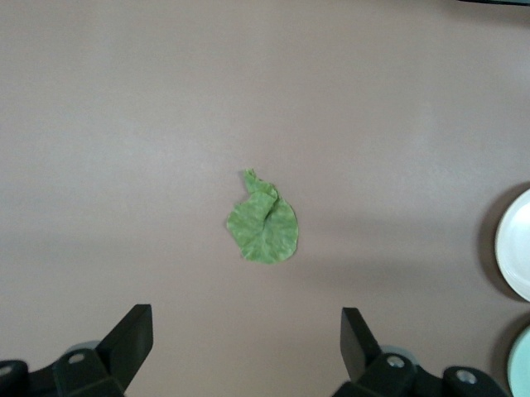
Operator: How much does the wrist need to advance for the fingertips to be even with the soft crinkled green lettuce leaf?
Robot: 34 centimetres.
